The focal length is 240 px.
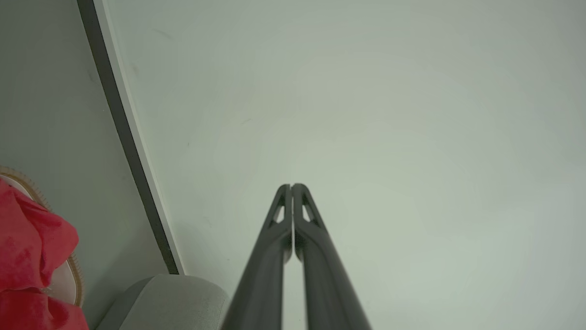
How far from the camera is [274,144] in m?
0.68

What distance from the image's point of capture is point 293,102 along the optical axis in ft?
2.05

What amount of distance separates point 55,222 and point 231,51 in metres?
0.48

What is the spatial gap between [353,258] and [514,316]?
34.16 inches

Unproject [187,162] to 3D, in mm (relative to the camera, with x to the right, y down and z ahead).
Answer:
(-324, -8, 711)

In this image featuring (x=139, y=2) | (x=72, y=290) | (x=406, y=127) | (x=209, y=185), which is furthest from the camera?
(x=209, y=185)

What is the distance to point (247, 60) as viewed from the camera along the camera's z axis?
0.58 m

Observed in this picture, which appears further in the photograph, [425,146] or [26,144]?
[425,146]

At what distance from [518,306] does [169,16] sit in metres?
1.67

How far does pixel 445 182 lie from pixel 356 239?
0.34 metres

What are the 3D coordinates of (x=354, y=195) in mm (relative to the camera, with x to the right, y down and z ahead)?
(198, 96, 757)

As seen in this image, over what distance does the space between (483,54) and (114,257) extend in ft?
3.67

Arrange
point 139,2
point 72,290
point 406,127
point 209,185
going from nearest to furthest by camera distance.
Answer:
point 72,290
point 139,2
point 406,127
point 209,185

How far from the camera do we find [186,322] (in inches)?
21.58

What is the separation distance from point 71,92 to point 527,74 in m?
1.10

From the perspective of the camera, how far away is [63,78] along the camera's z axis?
19.43 inches

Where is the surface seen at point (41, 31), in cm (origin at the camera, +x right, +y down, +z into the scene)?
(-50.9, -27.3, 43.9)

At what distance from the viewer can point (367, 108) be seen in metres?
0.63

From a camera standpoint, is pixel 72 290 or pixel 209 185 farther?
pixel 209 185

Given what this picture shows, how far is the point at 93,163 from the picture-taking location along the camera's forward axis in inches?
22.87

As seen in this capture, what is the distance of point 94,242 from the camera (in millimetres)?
579

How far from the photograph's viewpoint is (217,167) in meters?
0.72

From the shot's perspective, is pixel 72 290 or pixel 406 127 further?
pixel 406 127
